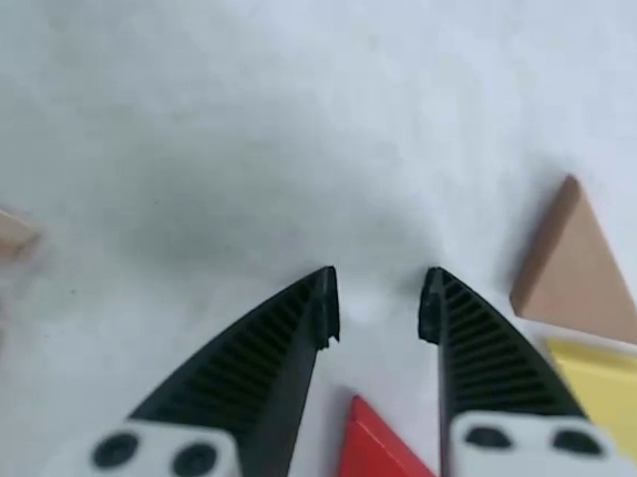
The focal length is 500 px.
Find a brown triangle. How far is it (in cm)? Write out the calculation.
Position in the image: (577, 266)
Edges: (512, 305), (614, 259)
Apparent span = sqrt((614 - 512)^2 + (305 - 259)^2) = 112 px
Real span ≈ 2.4 cm
Distance from the camera = focal length * real span / apparent span = 500 * 2.4 / 112 = 10.7 cm
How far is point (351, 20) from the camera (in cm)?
9.6
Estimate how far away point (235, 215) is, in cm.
11.7
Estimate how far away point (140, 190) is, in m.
0.116
